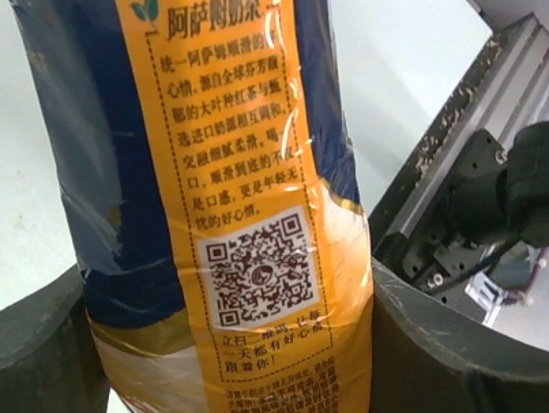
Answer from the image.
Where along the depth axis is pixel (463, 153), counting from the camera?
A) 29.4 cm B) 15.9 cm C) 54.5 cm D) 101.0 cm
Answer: C
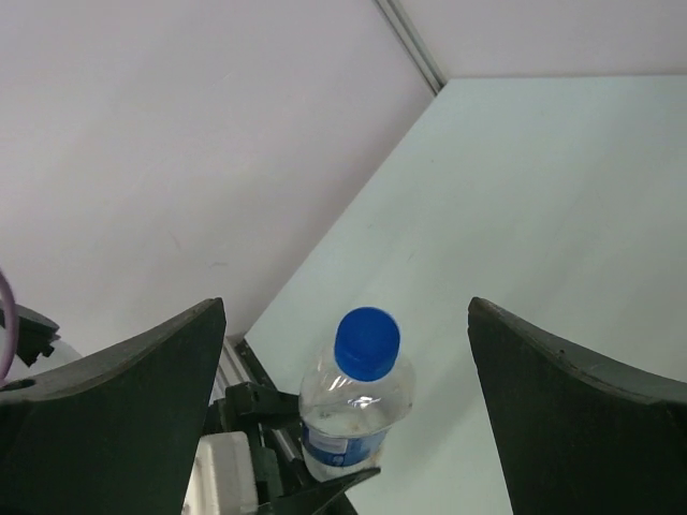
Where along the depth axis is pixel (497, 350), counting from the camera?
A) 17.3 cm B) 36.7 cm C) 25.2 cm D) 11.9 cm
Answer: D
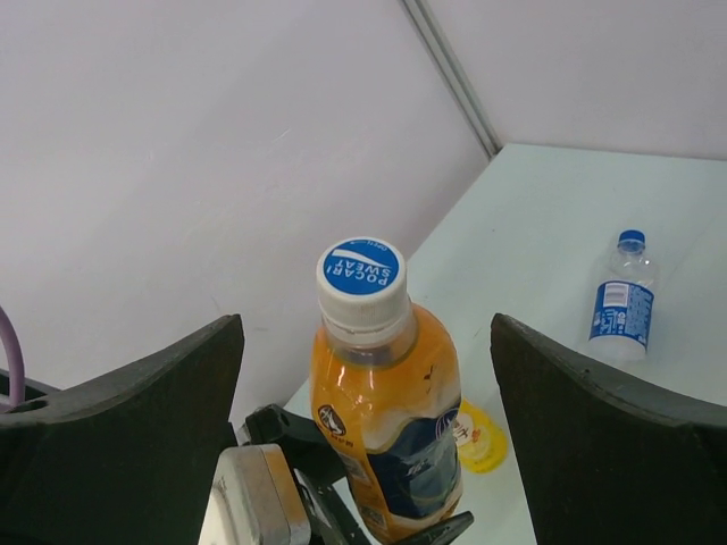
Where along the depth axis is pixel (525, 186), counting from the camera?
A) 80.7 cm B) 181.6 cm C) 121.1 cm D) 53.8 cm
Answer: A
